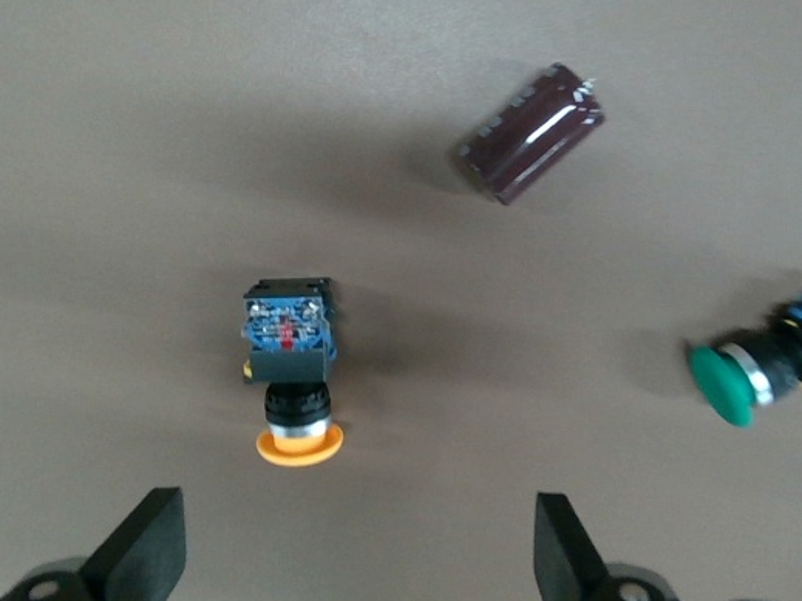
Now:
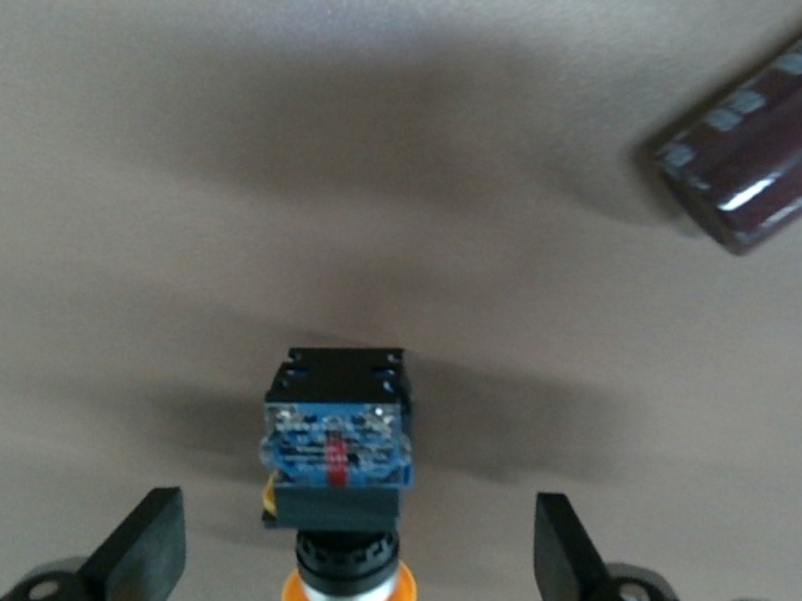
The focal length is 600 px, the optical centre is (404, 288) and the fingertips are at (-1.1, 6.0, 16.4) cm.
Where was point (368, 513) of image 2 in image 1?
[306, 369]
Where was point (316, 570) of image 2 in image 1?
[276, 411]
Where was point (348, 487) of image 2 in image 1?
[294, 352]
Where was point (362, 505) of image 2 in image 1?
[302, 364]
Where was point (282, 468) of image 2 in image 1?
[253, 341]
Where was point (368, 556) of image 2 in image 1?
[308, 401]
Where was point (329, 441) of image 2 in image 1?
[281, 321]
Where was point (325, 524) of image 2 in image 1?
[281, 378]
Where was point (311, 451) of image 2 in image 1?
[271, 329]
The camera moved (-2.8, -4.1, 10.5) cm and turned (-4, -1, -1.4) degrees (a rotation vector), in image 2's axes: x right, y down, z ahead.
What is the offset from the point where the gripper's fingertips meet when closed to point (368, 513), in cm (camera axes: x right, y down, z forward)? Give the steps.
Same point in image 1: (306, 369)
Lens distortion: small
Without the rotation = (306, 369) rotated by (4, 1, 1.4) degrees = (316, 324)
Parallax in y = 324 - 513 = -189 px
Pixels from centre = 324 - 288 = 36 px
Depth = (focal length · move down - pixels from centre · move ahead) / parallax = (600 · (-4.1) - 36 · 10.5) / (-189) = (-2460 - 378) / (-189) = -2838 / (-189) = 15.0 cm
Right of the camera = (x - centre x) · depth / focal length = (368 - 404) · 15.0 / 600 = -0.9 cm
Down from the camera = (y - centre y) · depth / focal length = (513 - 288) · 15.0 / 600 = 5.6 cm
Offset = (right, down, depth) - fingertips = (-0.9, 5.6, 15.0) - (-1.1, 6.0, 16.4) = (0.2, -0.4, -1.4) cm
Would the fingertips close on that exact spot? yes
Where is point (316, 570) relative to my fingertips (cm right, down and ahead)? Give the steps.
Same point in image 1: (276, 411)
Lens distortion: small
Without the rotation = (276, 411) rotated by (4, 1, 1.4) degrees = (286, 365)
Parallax in y = 365 - 570 = -205 px
Pixels from centre = 365 - 288 = 77 px
Depth = (focal length · move down - pixels from centre · move ahead) / parallax = (600 · (-4.1) - 77 · 10.5) / (-205) = (-2460 - 808.5) / (-205) = -3268.5 / (-205) = 15.9 cm
Right of the camera = (x - centre x) · depth / focal length = (316 - 404) · 15.9 / 600 = -2.3 cm
Down from the camera = (y - centre y) · depth / focal length = (570 - 288) · 15.9 / 600 = 7.5 cm
Offset = (right, down, depth) - fingertips = (-2.3, 7.5, 15.9) - (-1.1, 6.0, 16.4) = (-1.2, 1.5, -0.5) cm
Would the fingertips close on that exact spot? maybe
